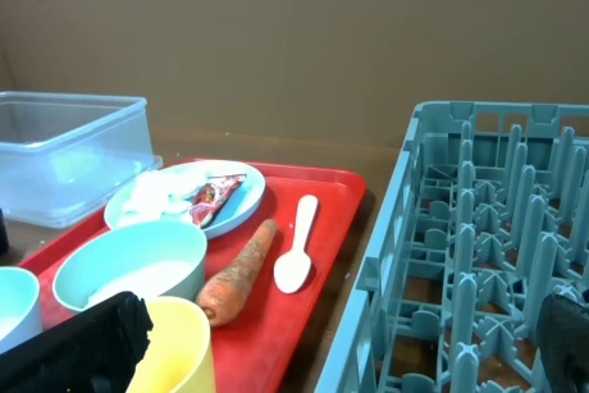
<question>Moving the white plastic spoon at pixel <291, 266> so it sits at the yellow cup at pixel <174, 368>: farther from the camera, or closer to the camera? Answer in JSON.</question>
<answer>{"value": "closer"}</answer>
<question>which way do i move the gripper sideways to line up with the yellow cup at pixel <174, 368>? Answer in JSON.</question>
<answer>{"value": "left"}</answer>
<question>As pictured, is the red tray at pixel <255, 342> to the left or the right of the gripper fingers? Answer in JSON.</question>
<answer>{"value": "left"}</answer>
<question>Hey, can you tell whether the gripper is left or right of the white plastic spoon at pixel <291, 266> in this picture? Answer in JSON.</question>
<answer>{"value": "right"}</answer>
